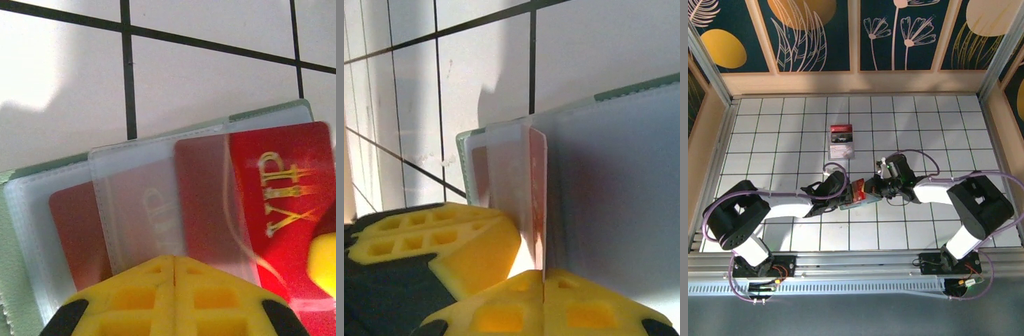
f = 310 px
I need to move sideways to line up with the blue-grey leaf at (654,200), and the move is 3.3 centimeters right.
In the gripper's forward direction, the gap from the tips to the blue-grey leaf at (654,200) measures 1.1 centimeters.
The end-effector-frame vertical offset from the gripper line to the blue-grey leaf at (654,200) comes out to 2.4 centimeters up.
